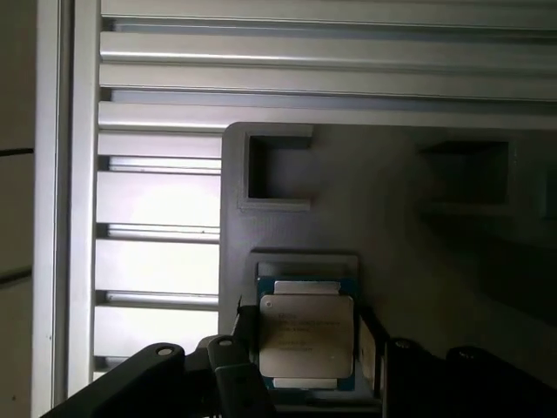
> how far between the point at x=23, y=131 and the dark grey plastic fixture plate located at x=418, y=262
[millimetres] Digits only.
1192
> Straight-line distance, the point at x=401, y=214 to the point at x=379, y=120 in millimetres? Digits only.
54
> What depth does the camera see the dark grey plastic fixture plate located at x=418, y=262 at in millimetres? Digits only.
191
> how far apart the point at x=268, y=144 and the point at x=190, y=266
[millimetres] Digits only.
85
> So is the point at x=140, y=79 further from the camera than 100mm, would you say? Write 1 for yes and 0 for no.
1
> Find the depth of the point at x=392, y=18. [millimetres] Digits only.
193
> distance from camera to the point at x=379, y=120 in millimetres? Digits only.
194
